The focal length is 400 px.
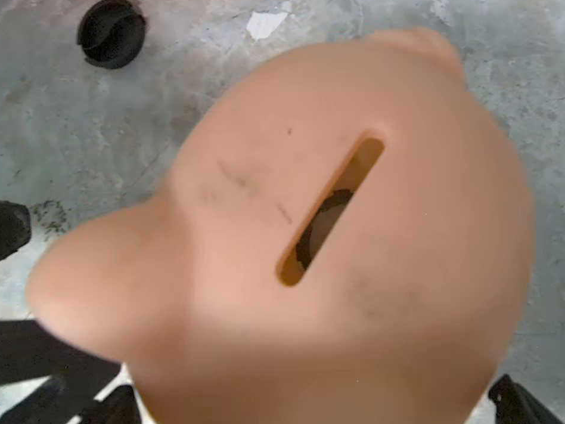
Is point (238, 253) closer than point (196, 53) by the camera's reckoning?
Yes

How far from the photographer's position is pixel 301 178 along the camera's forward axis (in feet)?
0.270

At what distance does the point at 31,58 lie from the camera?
220 millimetres

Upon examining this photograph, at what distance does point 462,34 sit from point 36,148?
0.216 m

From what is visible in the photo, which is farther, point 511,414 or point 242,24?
point 242,24

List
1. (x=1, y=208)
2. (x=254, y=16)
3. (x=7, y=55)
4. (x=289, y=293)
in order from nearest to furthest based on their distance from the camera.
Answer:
1. (x=289, y=293)
2. (x=1, y=208)
3. (x=254, y=16)
4. (x=7, y=55)

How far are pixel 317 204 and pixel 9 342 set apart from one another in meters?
0.075

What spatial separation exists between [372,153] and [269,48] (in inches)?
5.07

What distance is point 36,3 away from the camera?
0.734 ft

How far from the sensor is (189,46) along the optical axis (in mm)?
201

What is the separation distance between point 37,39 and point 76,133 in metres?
0.058

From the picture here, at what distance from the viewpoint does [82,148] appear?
0.207 meters

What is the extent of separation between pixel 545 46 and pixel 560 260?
0.287 feet

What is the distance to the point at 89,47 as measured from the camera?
0.680 feet

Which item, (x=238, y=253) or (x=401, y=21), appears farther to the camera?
(x=401, y=21)

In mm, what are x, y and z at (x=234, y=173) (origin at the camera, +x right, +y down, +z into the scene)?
(-10, -8, 86)

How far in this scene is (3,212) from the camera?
0.570ft

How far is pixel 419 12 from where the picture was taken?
179mm

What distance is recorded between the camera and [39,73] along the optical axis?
8.57 inches

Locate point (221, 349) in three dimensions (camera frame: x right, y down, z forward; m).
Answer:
(-0.011, 0.024, 0.079)

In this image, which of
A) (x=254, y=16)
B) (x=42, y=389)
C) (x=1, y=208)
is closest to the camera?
(x=42, y=389)

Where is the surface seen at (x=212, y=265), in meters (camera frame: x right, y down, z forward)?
(-0.013, 0.010, 0.082)

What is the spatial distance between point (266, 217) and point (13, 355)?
6.5 cm
